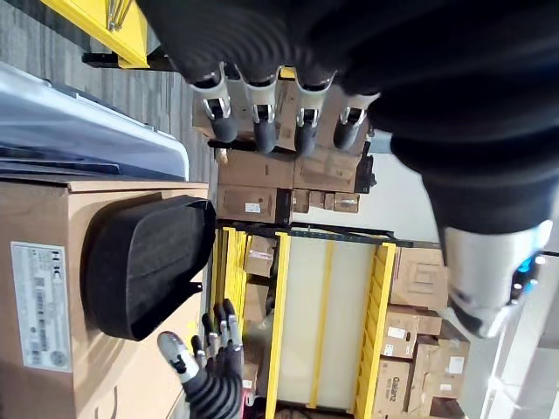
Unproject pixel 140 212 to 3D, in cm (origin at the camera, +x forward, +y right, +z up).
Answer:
(27.1, -14.4, 1.3)

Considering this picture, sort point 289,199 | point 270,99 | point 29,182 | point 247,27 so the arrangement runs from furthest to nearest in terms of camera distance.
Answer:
point 289,199 > point 29,182 > point 270,99 > point 247,27

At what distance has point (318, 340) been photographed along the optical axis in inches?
88.93

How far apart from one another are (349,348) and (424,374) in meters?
0.55

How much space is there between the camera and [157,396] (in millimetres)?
419

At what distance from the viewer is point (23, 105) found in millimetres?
244

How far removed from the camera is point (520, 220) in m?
0.09

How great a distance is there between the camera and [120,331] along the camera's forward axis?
0.26 m

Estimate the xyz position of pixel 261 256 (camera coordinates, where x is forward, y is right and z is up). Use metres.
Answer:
(1.785, -0.157, -0.203)

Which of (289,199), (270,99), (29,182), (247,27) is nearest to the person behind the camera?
(247,27)

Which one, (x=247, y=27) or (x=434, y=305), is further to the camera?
(x=434, y=305)

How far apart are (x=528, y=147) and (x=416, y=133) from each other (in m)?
0.03

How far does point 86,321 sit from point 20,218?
10.4cm

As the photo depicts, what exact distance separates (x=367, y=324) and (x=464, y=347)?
0.64m

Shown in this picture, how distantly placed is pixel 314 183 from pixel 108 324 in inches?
57.24

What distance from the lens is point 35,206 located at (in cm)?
21.4

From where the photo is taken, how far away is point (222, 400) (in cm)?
32.0

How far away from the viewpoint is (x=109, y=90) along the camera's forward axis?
2.920ft

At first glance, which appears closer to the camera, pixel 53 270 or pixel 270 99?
pixel 270 99

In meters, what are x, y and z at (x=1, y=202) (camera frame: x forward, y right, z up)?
(0.212, -0.223, 0.018)

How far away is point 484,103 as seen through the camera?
0.07 meters

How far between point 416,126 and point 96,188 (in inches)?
10.41

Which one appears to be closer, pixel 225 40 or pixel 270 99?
pixel 225 40
